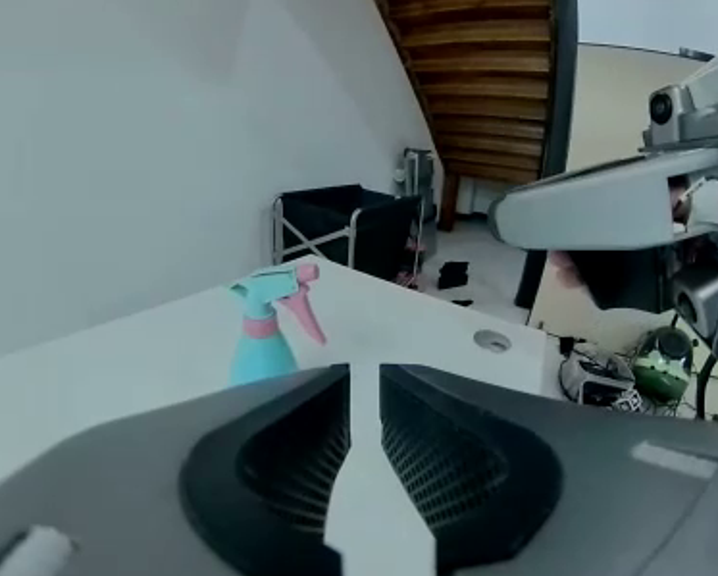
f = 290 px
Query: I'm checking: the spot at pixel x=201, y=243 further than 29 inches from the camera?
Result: Yes
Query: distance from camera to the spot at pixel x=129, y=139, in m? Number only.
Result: 0.769
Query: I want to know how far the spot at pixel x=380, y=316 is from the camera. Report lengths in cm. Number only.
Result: 54.1
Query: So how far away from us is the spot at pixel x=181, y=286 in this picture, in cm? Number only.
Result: 116.1
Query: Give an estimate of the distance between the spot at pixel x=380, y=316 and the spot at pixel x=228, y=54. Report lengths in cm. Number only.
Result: 120.2
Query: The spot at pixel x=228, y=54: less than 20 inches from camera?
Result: No
